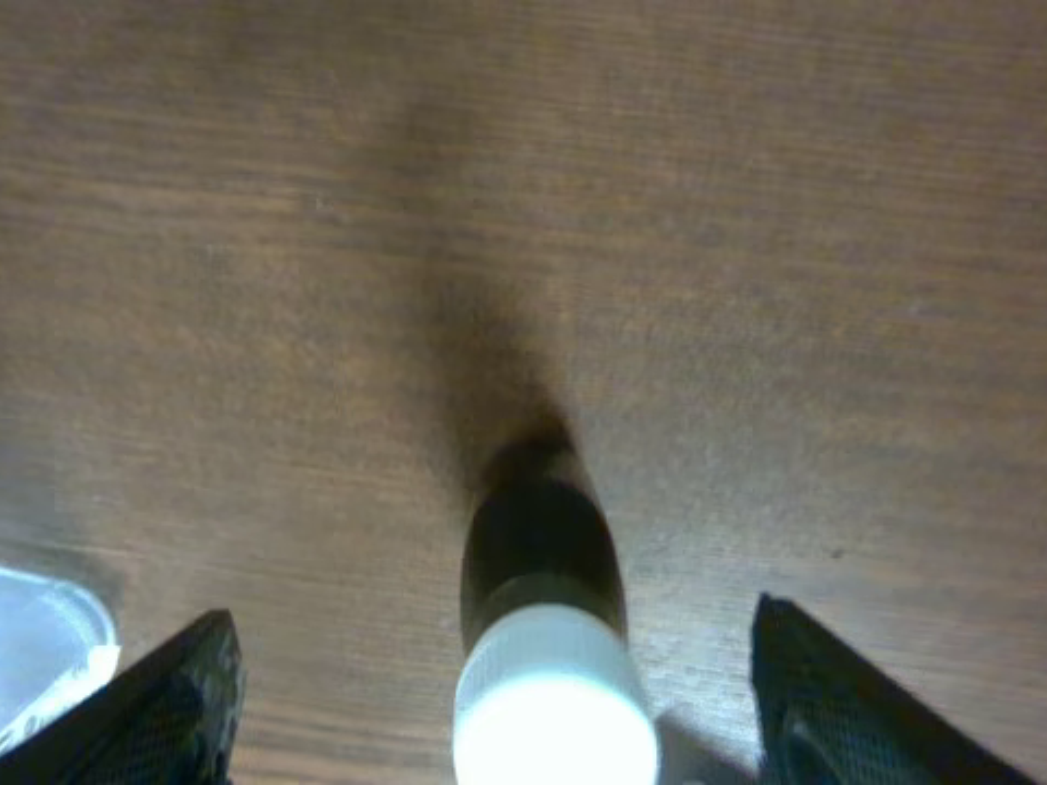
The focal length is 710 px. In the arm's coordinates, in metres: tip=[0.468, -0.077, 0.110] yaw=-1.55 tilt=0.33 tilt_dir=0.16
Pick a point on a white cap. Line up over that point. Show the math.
White cap: pixel (552, 727)
Going straight down, the gripper lands at: (479, 529)
Offset right in the image ≈ 0.013 m
Offset up in the image ≈ -0.015 m
Image right, in the arm's axes = (cos(yaw), sin(yaw)) = (cos(-1.55), sin(-1.55)) = (0.021, -1.000)
Image up, in the arm's axes = (-sin(yaw), cos(yaw)) = (1.000, 0.021)
Move = offset right × image right + offset up × image up = 0.013 × (0.021, -1.000) + (-0.015) × (1.000, 0.021) = (-0.015, -0.013) m
Target = tip + move = (0.468, -0.077) + (-0.015, -0.013) = (0.453, -0.090) m
Length of the move = √((-0.015)² + (-0.013)²) = 0.01985 m
Already lined up (within 0.02 m)? 0.01985 < 0.02, so yes
